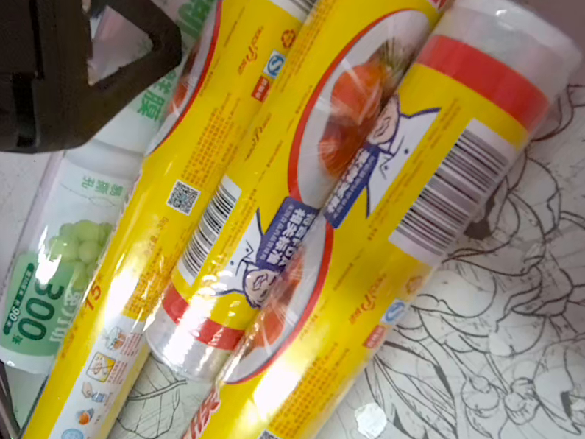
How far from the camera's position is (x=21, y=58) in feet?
0.395

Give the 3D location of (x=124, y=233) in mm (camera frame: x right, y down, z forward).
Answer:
(-69, 5, 195)

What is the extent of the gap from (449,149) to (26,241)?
0.625 feet

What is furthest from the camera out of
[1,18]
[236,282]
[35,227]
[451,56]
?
[35,227]

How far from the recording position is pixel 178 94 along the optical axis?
0.631 ft

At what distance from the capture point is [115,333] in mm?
202

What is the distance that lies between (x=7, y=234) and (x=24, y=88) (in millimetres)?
229

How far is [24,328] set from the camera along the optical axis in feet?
0.759

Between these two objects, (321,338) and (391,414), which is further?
(391,414)

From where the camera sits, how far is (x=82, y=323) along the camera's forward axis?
0.672 ft

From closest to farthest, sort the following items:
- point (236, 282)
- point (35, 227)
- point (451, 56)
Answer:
point (451, 56) < point (236, 282) < point (35, 227)

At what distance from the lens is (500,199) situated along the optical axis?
17.6 cm

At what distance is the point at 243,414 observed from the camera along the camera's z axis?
162mm

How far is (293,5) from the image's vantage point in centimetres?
18.0

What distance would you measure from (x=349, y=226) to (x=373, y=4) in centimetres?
6.4

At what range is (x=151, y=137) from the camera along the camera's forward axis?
212 mm

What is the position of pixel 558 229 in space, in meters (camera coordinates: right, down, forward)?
(0.082, 0.003, 0.168)

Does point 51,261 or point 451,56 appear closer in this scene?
point 451,56

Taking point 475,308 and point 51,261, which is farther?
point 51,261

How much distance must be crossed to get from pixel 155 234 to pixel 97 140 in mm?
55

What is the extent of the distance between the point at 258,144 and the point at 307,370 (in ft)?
0.236

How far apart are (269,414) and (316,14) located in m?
0.123

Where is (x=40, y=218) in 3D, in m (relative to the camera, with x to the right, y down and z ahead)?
(-0.120, 0.000, 0.221)
